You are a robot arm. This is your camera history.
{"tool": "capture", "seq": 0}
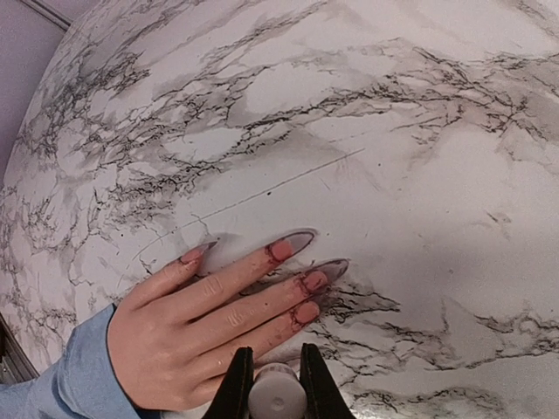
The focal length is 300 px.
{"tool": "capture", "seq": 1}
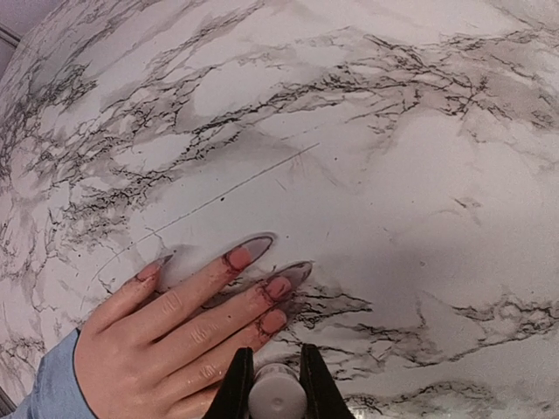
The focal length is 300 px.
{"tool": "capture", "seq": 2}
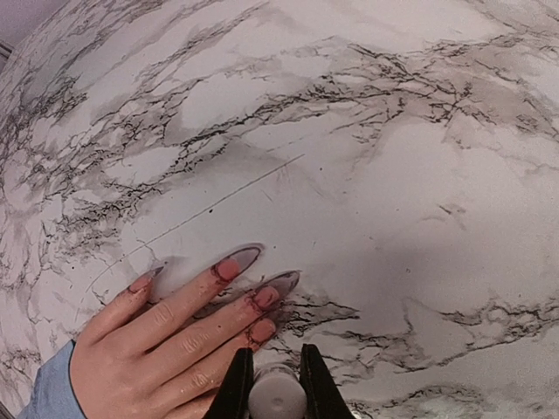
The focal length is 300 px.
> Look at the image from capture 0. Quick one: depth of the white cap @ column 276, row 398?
Roughly 63 millimeters
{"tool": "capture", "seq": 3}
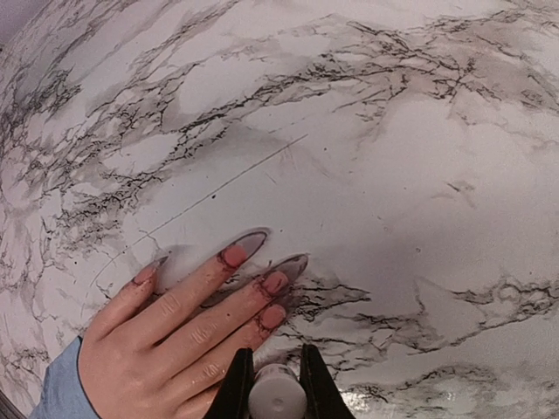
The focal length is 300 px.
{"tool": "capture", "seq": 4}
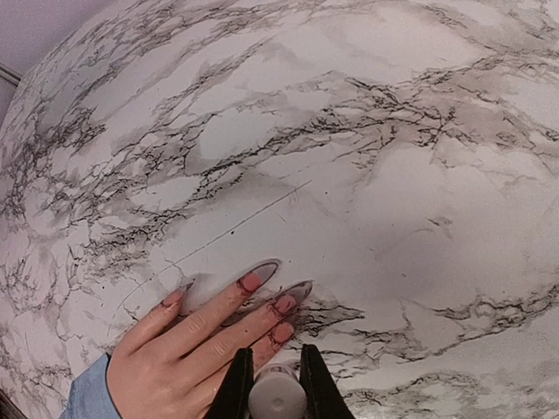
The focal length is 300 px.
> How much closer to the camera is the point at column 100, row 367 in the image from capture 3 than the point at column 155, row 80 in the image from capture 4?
142 millimeters
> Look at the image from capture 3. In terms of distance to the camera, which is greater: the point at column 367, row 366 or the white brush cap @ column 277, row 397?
The point at column 367, row 366
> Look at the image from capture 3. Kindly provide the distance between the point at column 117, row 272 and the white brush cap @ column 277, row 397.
Roughly 161 millimeters
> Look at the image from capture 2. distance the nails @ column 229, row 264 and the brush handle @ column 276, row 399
Roughly 86 millimeters
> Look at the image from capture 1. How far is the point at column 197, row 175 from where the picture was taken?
Roughly 179 millimeters
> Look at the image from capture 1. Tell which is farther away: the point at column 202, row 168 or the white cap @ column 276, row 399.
The point at column 202, row 168
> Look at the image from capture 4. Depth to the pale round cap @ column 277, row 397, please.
Roughly 65 millimeters
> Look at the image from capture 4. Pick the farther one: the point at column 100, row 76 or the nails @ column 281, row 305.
The point at column 100, row 76
